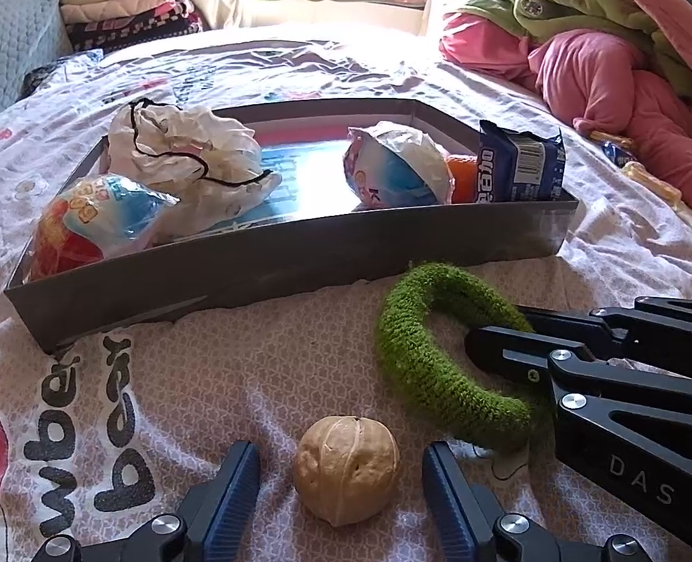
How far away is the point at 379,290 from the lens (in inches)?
6.75

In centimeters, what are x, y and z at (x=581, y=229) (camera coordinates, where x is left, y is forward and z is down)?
(-18.3, 26.1, -4.8)

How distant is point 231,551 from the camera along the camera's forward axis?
2.94 inches

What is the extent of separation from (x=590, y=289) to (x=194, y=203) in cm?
21.8

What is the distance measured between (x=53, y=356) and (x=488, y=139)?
0.23m

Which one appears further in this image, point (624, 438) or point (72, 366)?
point (72, 366)

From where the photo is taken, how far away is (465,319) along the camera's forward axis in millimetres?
159

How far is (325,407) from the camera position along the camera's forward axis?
0.418ft

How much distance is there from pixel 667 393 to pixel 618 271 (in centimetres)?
16.3

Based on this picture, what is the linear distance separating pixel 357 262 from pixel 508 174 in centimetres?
9.1

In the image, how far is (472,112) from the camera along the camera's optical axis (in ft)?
1.52

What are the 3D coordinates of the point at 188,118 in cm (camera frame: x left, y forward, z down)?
(9.5, 21.1, -10.5)

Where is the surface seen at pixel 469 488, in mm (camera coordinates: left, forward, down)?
(-32, 83, 51)

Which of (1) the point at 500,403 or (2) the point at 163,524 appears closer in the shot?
(2) the point at 163,524

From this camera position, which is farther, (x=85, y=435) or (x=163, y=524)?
(x=85, y=435)

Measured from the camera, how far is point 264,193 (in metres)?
0.20

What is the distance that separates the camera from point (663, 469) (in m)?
0.06

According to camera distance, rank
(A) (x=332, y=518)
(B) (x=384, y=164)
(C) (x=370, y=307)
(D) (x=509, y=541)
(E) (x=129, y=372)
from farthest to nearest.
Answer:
1. (B) (x=384, y=164)
2. (C) (x=370, y=307)
3. (E) (x=129, y=372)
4. (A) (x=332, y=518)
5. (D) (x=509, y=541)

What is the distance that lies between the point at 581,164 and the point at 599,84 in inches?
12.23

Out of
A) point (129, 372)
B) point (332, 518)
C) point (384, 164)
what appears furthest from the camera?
point (384, 164)

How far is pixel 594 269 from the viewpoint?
20.5cm

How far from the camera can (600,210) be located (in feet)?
0.90

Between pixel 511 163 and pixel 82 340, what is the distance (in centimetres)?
21.7
